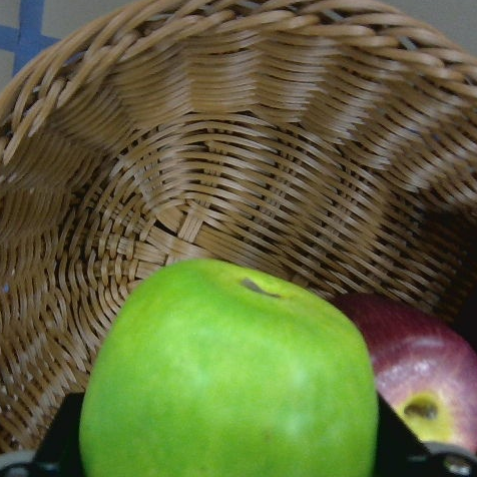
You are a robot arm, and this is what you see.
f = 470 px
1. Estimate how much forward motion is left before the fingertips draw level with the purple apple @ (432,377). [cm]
2.5 cm
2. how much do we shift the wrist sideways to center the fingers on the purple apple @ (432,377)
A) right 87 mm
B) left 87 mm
A
